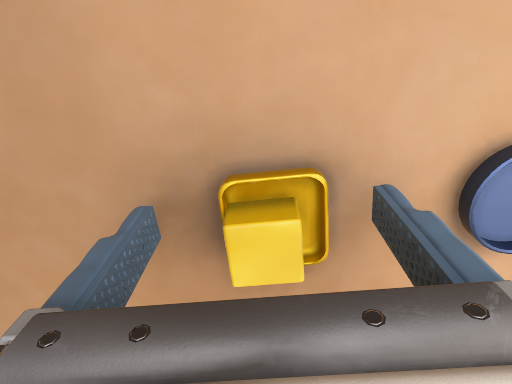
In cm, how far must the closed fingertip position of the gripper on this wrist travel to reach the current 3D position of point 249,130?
4.5

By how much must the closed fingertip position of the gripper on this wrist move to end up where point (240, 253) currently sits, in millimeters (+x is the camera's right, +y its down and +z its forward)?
(-12, 21, 2)

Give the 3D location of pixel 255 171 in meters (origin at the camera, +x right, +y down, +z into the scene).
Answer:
(0.000, -0.012, 0.180)

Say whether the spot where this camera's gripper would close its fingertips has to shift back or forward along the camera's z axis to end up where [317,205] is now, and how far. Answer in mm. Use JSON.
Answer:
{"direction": "forward", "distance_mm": 21}

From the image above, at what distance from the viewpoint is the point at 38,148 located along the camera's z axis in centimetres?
17.6

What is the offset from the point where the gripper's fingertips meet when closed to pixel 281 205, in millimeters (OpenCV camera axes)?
(10, -3, 9)

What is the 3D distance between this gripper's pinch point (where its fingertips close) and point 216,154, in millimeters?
42

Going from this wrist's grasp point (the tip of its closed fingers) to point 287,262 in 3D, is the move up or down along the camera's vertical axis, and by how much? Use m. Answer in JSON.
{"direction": "down", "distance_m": 0.027}

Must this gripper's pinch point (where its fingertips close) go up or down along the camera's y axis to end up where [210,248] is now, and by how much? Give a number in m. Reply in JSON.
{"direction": "down", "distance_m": 0.025}

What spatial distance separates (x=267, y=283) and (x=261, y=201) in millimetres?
45

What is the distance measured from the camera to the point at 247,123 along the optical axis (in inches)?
6.65

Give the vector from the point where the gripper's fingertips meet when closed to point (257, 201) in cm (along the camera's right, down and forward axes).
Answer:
(-0.3, -0.5, 1.7)

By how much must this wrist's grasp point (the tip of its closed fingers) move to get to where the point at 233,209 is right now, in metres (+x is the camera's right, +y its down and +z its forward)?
(-0.016, -0.001, 0.011)

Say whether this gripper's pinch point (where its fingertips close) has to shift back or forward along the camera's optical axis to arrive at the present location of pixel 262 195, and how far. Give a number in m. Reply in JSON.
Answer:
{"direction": "forward", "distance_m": 0.019}

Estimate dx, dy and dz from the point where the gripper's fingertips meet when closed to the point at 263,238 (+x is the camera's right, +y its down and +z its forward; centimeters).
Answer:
(0.0, 1.3, -0.2)

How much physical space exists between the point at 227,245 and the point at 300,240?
38 mm

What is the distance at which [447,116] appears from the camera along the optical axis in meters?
0.166

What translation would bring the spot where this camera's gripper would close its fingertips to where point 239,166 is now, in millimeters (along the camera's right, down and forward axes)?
(-13, -25, 16)

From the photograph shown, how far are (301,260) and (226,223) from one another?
0.044 metres

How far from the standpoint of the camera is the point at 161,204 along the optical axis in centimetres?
19.0
